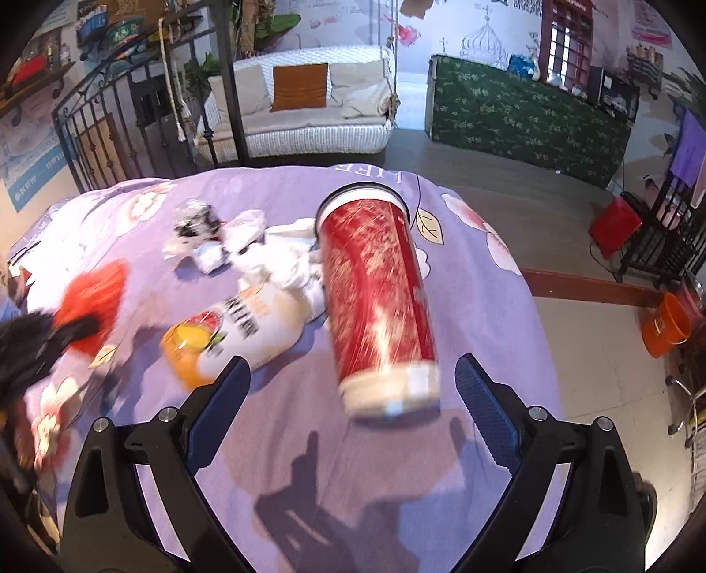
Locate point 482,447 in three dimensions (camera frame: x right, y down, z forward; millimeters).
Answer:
(89, 113, 151)

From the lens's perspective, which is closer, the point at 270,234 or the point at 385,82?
the point at 270,234

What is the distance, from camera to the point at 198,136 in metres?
1.27

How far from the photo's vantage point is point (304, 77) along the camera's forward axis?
1381 mm

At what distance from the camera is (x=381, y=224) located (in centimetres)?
20.1

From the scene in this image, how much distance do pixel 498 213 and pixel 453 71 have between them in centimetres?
123.1

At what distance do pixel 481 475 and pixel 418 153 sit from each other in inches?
79.01

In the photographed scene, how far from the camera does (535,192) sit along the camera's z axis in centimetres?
145.7

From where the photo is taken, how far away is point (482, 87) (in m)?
1.48

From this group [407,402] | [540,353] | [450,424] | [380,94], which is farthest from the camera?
[380,94]

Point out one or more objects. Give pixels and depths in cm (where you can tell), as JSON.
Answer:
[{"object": "bottle", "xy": [238, 326], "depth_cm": 18.7}, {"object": "white sofa", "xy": [309, 115], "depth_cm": 131.4}, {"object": "red cup", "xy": [375, 295], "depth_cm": 16.9}, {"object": "scrubber", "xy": [95, 300]}, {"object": "orange bucket", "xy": [666, 322]}, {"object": "green-covered counter", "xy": [530, 115], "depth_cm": 151.1}]

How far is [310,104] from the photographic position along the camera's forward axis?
57.40 inches

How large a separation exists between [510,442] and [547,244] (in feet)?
4.64

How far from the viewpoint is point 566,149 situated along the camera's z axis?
1.59 m

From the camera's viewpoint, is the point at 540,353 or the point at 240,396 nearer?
the point at 240,396

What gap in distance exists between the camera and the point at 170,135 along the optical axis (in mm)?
933

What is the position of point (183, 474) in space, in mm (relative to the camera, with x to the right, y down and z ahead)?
(-42, 46, 44)

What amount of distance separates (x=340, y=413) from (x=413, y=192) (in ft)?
0.91
